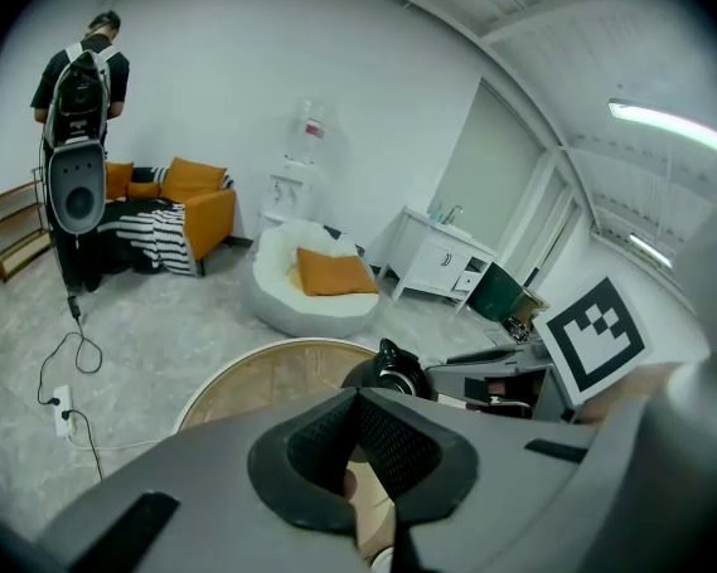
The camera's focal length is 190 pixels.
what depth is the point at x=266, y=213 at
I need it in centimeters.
Roughly 125.6cm from the viewpoint.
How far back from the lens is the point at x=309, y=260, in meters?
It's 1.203m away.
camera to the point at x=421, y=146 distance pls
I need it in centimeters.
It's 149.1cm away.
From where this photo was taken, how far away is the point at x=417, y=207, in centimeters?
The camera is 181.7cm from the point at x=417, y=207.
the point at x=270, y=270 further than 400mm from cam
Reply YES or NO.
YES
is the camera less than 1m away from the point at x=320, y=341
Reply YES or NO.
YES
